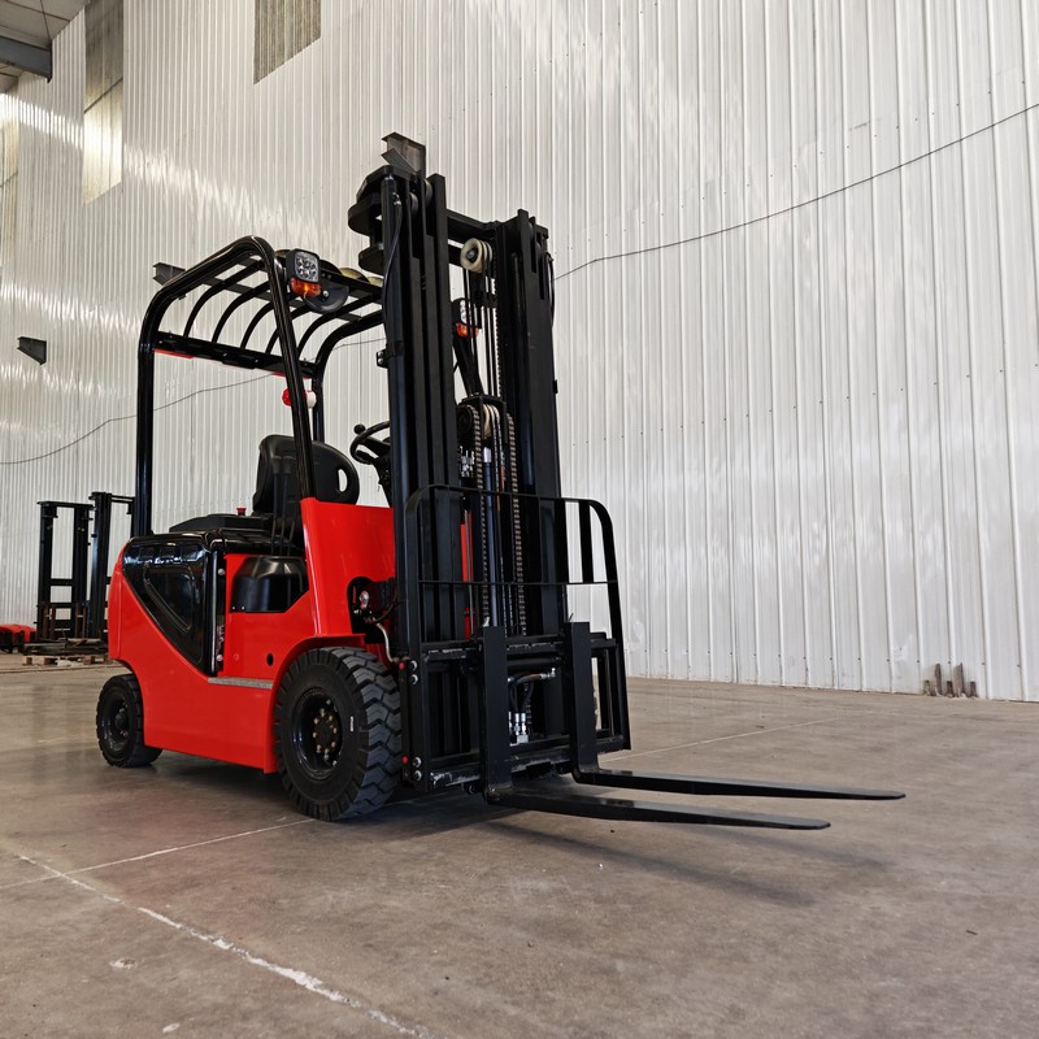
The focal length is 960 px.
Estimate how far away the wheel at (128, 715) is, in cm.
409.7
